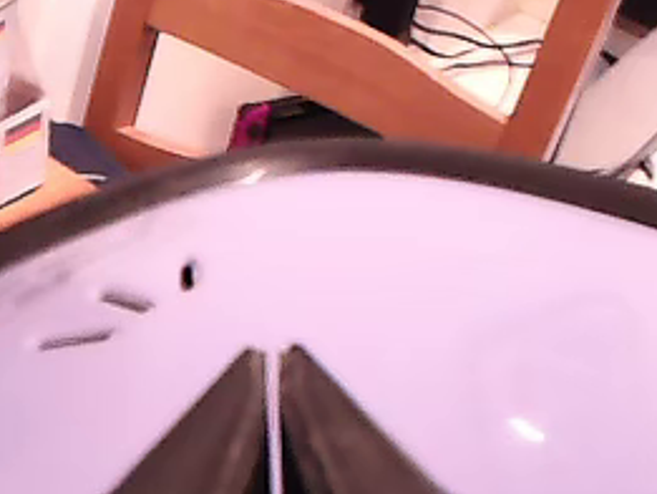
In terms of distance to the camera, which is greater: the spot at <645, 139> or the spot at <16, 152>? the spot at <645, 139>
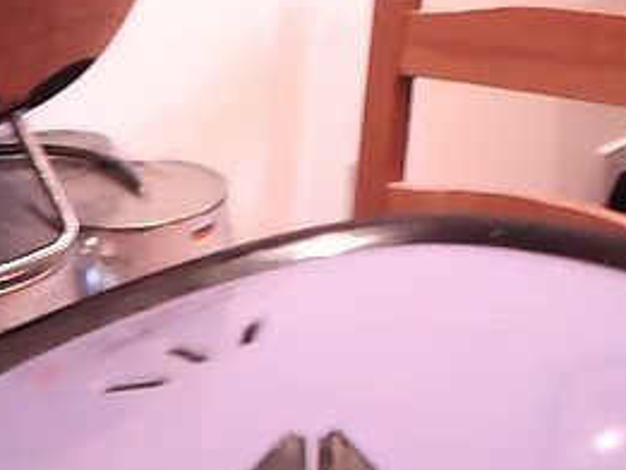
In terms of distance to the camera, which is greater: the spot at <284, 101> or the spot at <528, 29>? the spot at <284, 101>
